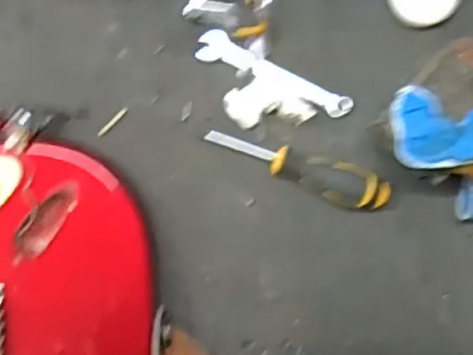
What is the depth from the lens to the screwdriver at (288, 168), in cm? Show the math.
Edges: (211, 131), (386, 205)
Physical size across the view ≈ 15.9 cm
Apparent size = √((386 − 211)² + (205 − 131)²) = 190 px
Focal length ≈ 610 px
Distance from the camera = focal length × physical size ÷ apparent size = 610 × 15.9 ÷ 190 = 51.0 cm
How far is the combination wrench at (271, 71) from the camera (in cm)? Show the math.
Edges: (199, 40), (353, 107)
Physical size across the view ≈ 14.1 cm
Apparent size = √((353 − 199)² + (107 − 40)²) = 168 px
Distance from the camera = focal length × physical size ÷ apparent size = 610 × 14.1 ÷ 168 = 51.2 cm
